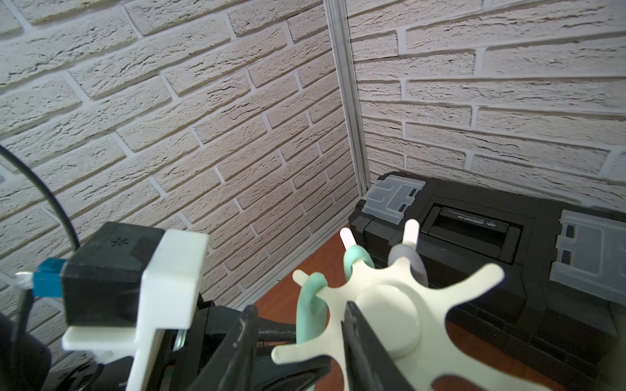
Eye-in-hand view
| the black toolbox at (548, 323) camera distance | 27.1 cm. |
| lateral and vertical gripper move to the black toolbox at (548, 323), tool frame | Right 30.3 cm, down 16.9 cm. |
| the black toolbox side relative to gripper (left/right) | Right. |
